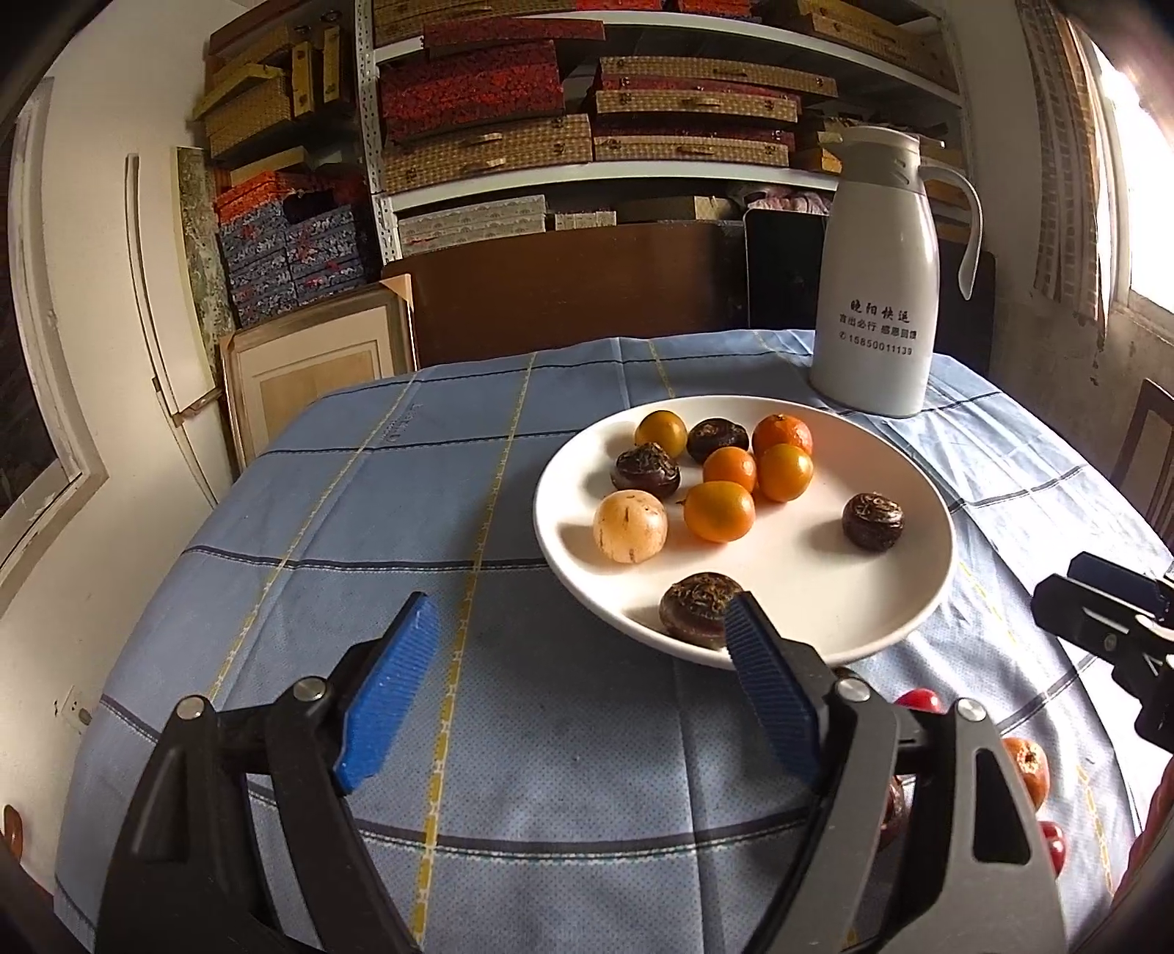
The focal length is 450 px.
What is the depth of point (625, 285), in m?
1.077
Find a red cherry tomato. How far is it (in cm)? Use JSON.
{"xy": [919, 697], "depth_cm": 13.2}
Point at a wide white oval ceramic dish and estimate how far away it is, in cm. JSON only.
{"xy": [829, 594], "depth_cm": 21.0}
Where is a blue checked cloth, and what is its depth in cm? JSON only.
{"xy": [617, 806], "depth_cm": 14.4}
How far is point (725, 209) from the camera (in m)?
1.054
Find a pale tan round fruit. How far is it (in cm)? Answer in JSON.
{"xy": [629, 531], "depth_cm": 23.1}
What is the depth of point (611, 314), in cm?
110.8
